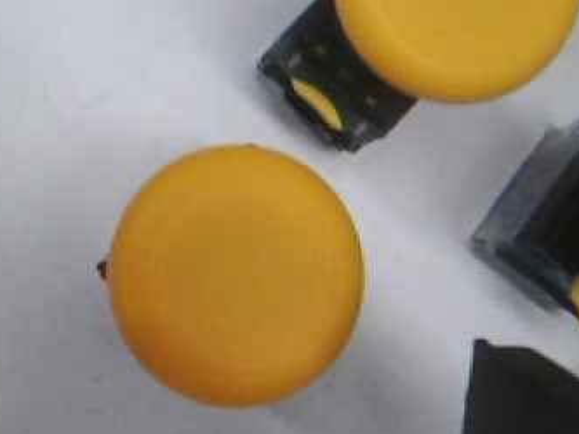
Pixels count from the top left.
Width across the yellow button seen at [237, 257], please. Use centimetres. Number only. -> 3.8
